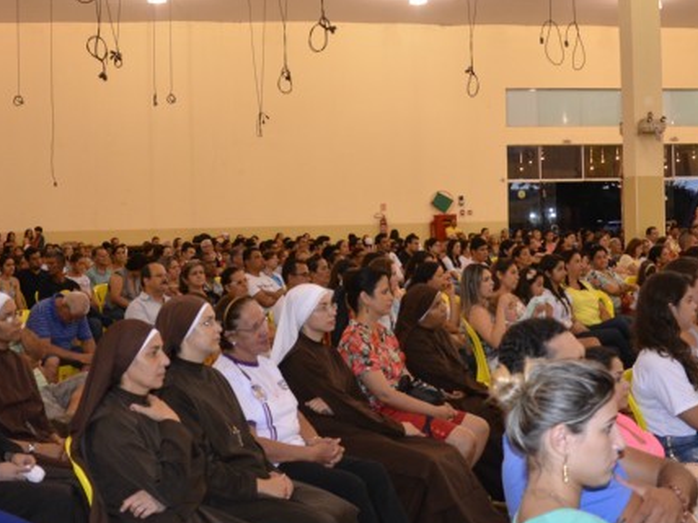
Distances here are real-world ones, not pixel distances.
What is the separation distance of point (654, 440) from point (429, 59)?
1710cm

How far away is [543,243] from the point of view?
15.2 m

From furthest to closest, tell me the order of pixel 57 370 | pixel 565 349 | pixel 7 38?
pixel 7 38 → pixel 57 370 → pixel 565 349

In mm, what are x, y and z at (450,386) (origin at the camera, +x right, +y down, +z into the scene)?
(443, 541, 5422)

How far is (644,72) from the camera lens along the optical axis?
10127mm

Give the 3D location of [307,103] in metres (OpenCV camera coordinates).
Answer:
(-0.66, -2.55, 20.06)

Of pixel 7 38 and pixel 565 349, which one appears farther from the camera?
pixel 7 38

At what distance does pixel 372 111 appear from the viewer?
66.5 feet

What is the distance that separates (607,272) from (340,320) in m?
4.32

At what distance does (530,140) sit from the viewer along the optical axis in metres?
20.8

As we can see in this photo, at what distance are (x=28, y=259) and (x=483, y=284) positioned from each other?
7344mm

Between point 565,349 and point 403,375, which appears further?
point 403,375

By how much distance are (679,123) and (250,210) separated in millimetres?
7503

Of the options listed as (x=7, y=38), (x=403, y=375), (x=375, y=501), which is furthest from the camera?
(x=7, y=38)

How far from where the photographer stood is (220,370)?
414 centimetres

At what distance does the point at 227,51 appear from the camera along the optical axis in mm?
19812

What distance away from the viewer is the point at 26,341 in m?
7.07

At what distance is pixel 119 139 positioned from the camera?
19.6 meters

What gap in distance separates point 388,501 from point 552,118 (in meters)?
17.4

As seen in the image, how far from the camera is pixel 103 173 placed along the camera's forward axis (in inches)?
768

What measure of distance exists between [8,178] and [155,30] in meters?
3.21

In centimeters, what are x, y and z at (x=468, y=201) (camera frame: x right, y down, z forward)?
(198, -100, 2050)
